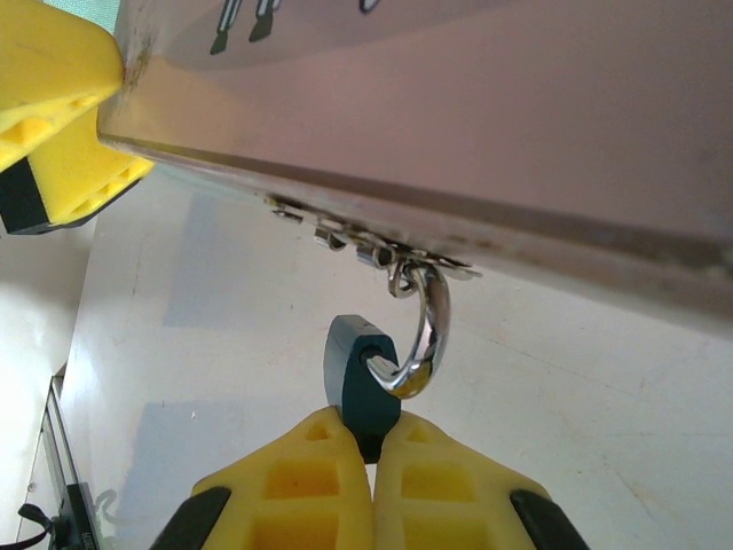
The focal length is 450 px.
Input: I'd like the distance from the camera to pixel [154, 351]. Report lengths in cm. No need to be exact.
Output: About 32 cm.
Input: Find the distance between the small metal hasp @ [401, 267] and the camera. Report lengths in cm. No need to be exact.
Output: About 8 cm.
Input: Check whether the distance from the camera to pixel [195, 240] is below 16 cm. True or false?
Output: False.
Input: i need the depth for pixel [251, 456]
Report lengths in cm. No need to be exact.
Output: About 7 cm.
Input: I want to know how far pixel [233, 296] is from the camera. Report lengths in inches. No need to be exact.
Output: About 9 in.
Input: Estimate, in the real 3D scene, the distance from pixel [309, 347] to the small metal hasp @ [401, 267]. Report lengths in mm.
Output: About 115 mm.
